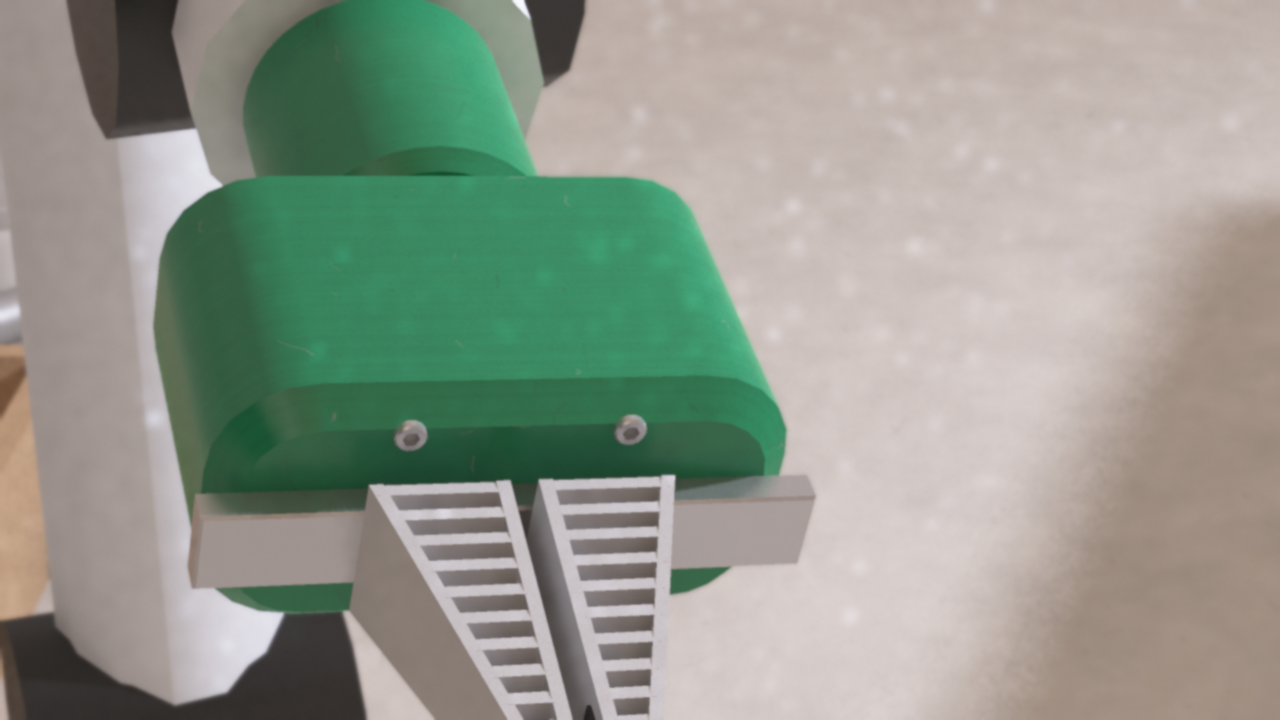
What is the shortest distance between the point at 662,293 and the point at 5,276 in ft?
3.762

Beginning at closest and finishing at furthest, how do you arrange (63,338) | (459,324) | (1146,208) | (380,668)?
(459,324) → (63,338) → (380,668) → (1146,208)

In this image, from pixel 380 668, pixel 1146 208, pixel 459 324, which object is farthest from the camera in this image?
pixel 1146 208

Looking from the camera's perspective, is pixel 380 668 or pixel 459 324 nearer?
pixel 459 324

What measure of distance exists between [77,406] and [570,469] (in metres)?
0.357

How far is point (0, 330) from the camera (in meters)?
1.490

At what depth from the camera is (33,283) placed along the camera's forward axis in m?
0.771

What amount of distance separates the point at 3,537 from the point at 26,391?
95mm

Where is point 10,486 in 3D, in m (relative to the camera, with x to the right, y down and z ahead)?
(-0.256, 0.051, 1.194)

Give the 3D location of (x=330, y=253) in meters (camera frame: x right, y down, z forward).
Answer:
(-0.048, -0.017, 0.456)

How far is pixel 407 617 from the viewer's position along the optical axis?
1.403 ft

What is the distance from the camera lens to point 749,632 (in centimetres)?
119.9

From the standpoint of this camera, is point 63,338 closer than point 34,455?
Yes

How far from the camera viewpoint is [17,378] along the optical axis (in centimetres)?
129.8

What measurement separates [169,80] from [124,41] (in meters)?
0.014

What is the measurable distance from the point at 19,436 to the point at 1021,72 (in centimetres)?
88.2

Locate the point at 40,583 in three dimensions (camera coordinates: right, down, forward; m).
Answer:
(-0.254, 0.095, 1.242)

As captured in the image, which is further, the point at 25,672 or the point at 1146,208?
the point at 1146,208

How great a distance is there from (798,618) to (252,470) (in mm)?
793

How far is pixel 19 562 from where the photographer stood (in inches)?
47.53

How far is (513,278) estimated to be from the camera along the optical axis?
45.9cm

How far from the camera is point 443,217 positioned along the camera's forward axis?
46.9 cm

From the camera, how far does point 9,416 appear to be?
1232mm
